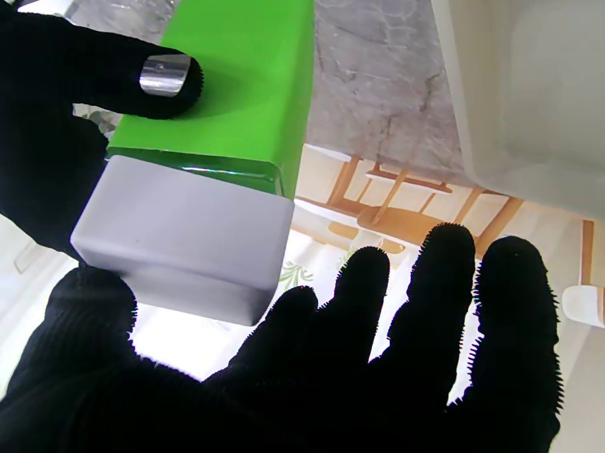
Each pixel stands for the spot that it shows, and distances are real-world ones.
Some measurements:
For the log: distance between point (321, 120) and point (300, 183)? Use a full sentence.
As the crow flies, point (321, 120) to point (300, 183) is 15 cm.
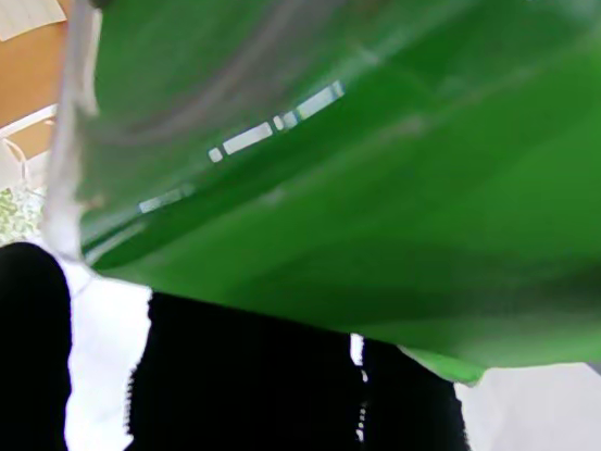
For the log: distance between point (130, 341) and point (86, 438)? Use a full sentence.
As the crow flies, point (130, 341) to point (86, 438) is 8 cm.
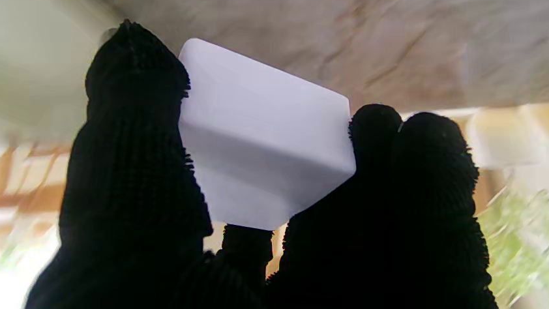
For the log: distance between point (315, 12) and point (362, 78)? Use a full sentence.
As the crow flies, point (315, 12) to point (362, 78) is 11 cm.
